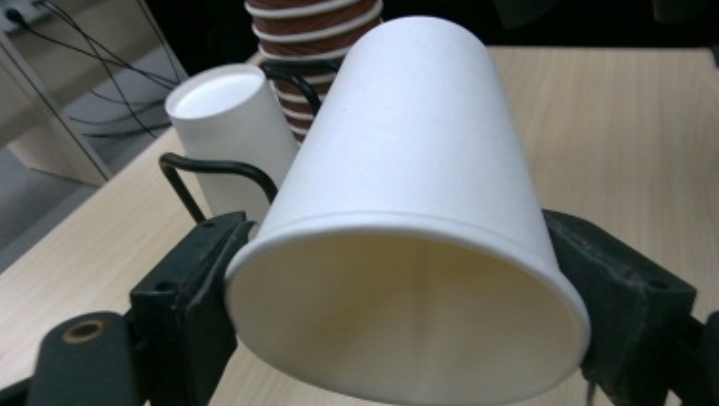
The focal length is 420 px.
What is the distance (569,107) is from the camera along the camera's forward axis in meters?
0.387

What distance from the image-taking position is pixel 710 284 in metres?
0.244

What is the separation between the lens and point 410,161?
0.061 metres

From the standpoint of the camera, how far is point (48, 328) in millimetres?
311

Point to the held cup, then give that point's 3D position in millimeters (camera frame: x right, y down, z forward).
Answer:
(409, 214), at (6, 1, 52)

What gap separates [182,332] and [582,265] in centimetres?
6.8

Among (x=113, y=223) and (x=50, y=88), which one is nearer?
(x=113, y=223)

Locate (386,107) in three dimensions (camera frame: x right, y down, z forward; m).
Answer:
(0.005, -0.017, 0.073)

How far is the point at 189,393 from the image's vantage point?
6.8 cm

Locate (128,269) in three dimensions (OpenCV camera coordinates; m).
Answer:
(-0.192, 0.056, 0.342)

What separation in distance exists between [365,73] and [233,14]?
1387 mm

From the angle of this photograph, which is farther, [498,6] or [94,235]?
[94,235]

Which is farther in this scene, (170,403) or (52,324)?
(52,324)

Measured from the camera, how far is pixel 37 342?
0.998ft

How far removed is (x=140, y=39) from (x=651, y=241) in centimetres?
179.9

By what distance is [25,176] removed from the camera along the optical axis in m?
1.805

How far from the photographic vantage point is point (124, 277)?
0.335 metres

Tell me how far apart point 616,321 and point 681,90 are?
0.418m
